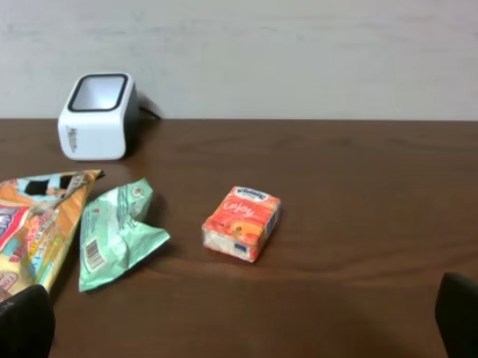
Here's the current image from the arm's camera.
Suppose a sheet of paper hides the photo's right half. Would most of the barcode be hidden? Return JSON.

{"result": "no"}

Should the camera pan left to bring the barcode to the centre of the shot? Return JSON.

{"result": "yes"}

